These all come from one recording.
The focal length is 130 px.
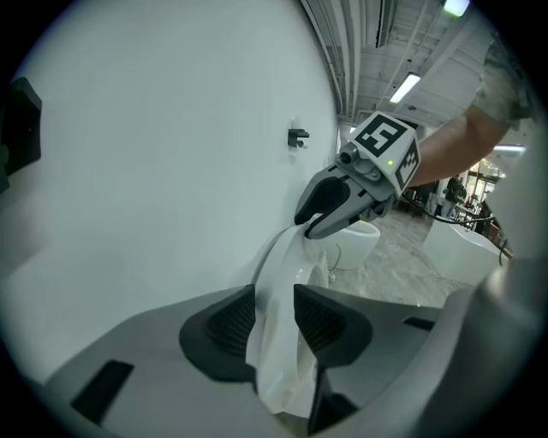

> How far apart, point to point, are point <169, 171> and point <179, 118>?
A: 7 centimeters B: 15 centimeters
B
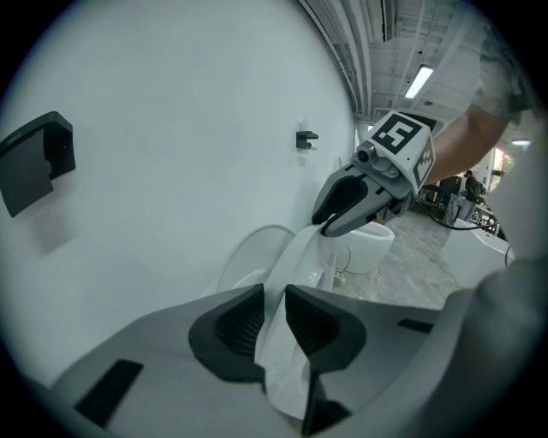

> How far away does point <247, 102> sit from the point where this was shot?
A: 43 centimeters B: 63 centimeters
A
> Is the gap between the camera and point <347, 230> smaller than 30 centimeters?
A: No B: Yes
B
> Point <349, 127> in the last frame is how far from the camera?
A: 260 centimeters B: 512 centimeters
A
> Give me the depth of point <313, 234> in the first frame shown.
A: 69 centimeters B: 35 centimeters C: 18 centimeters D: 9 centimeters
C
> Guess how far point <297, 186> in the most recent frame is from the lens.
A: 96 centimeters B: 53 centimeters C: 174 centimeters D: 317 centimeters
A
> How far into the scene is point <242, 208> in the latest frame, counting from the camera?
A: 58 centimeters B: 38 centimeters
A
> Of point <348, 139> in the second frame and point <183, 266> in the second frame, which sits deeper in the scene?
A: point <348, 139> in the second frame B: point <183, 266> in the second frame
A
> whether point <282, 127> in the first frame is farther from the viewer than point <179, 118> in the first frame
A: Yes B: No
A
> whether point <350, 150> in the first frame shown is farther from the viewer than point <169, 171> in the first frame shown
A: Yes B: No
B
